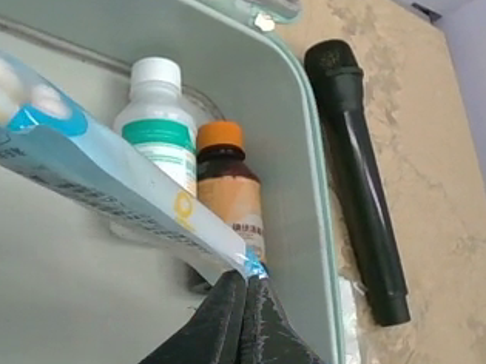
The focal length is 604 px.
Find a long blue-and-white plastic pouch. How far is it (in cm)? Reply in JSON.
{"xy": [8, 110], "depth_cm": 9.7}
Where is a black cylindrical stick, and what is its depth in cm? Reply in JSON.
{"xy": [355, 179], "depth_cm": 47.4}
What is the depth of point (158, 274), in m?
0.33
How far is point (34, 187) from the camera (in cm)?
30.0
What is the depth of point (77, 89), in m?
0.34
